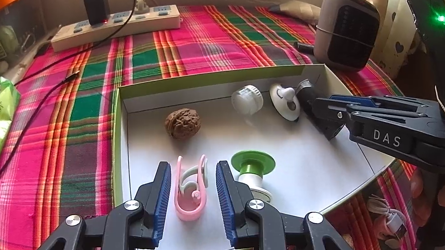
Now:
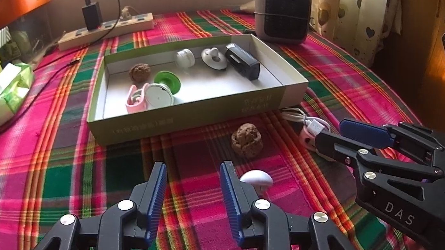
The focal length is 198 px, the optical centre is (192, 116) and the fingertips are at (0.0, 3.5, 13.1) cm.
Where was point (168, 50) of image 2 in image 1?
[221, 81]
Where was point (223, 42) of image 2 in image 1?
[292, 73]
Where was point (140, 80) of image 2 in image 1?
[184, 138]
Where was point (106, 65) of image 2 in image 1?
[123, 100]
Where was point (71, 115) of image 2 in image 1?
[76, 191]
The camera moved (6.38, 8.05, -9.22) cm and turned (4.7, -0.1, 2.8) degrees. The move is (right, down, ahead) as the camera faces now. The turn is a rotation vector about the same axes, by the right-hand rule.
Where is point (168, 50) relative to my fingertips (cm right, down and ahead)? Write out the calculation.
Same point in image 1: (221, 81)
Lens distortion: small
Without the rotation = (221, 81) rotated by (-4.7, 0.1, -2.8) degrees = (220, 96)
Parallax in x = 220 - 168 = 52 px
Pixels from centre = 220 - 192 = 28 px
Depth = (focal length * move right - pixels from centre * move ahead) / parallax = (198 * 6.38 - 28 * (-9.22)) / 52 = (1263.24 - (-258.16)) / 52 = 1521.4 / 52 = 29.3 cm
Right of the camera: about -3.6 cm
Down from the camera: about -10.3 cm
From the fingertips = (right, down, depth) - fingertips = (-3.6, -10.3, 29.3) - (0.0, 3.5, 13.1) = (-3.6, -13.8, 16.2) cm
Would the fingertips close on that exact spot? no
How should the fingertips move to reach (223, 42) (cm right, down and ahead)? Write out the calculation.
Same point in image 1: (292, 73)
Lens distortion: too large to triangulate
Estimated depth: about 29.7 cm
Right of the camera: about 5.0 cm
Down from the camera: about -12.0 cm
From the fingertips = (right, down, depth) - fingertips = (5.0, -12.0, 29.7) - (0.0, 3.5, 13.1) = (5.0, -15.5, 16.6) cm
Would the fingertips close on that exact spot? no
